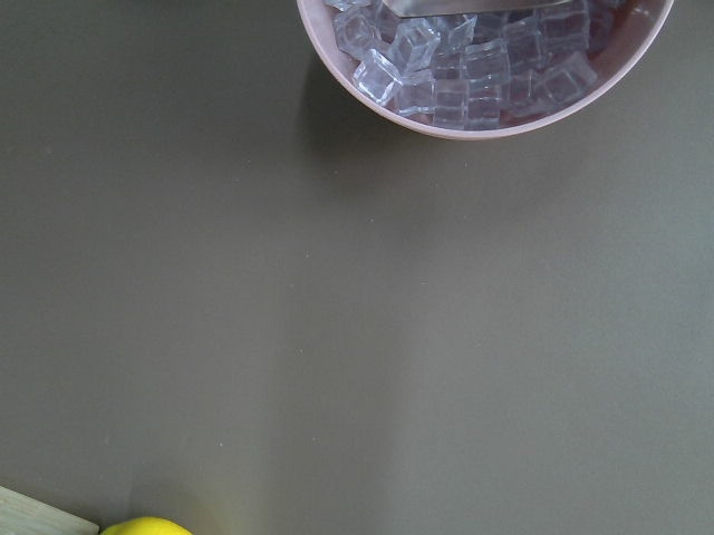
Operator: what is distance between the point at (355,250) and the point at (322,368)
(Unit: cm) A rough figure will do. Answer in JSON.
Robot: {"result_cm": 9}
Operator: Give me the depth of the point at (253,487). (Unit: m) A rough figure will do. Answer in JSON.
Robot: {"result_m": 0.39}
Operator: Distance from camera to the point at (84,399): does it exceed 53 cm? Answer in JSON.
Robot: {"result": false}
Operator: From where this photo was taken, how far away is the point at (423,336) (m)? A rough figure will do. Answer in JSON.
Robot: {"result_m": 0.37}
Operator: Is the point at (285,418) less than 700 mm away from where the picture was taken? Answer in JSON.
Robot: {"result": true}
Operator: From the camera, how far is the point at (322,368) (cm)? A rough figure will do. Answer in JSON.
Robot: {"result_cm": 38}
